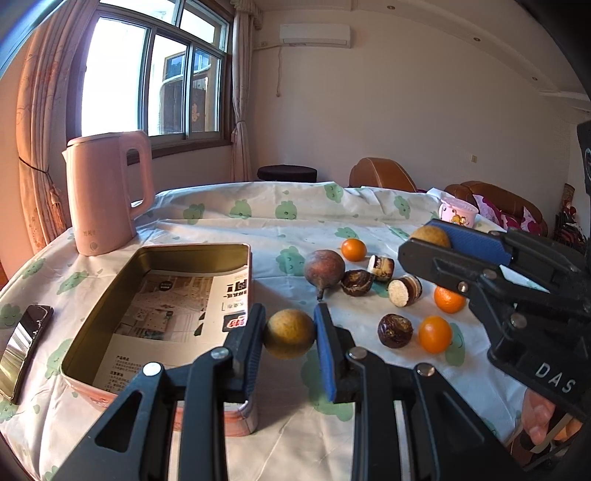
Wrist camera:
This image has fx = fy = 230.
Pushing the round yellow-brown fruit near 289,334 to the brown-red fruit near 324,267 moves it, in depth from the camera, farther
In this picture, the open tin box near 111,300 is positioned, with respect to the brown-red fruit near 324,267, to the left.
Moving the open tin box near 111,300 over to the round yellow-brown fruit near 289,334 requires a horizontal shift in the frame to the right.
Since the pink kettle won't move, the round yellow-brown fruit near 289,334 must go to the left in the image to meet it.
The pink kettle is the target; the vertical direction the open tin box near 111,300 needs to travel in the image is up.
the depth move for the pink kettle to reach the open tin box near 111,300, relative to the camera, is closer
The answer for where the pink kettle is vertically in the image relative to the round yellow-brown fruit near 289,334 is up.
